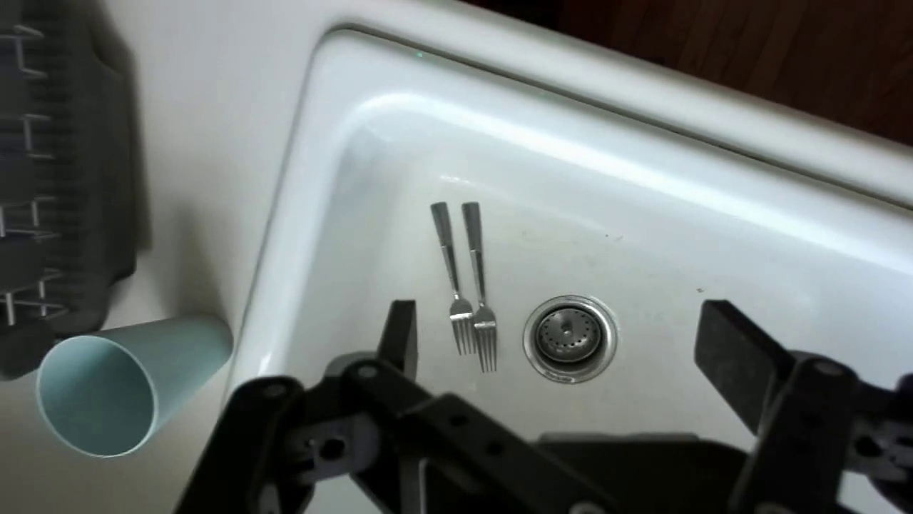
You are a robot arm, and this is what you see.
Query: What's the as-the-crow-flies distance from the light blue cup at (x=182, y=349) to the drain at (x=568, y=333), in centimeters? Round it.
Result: 43
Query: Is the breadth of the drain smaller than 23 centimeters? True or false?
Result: True.
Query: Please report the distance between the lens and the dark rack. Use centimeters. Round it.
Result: 44
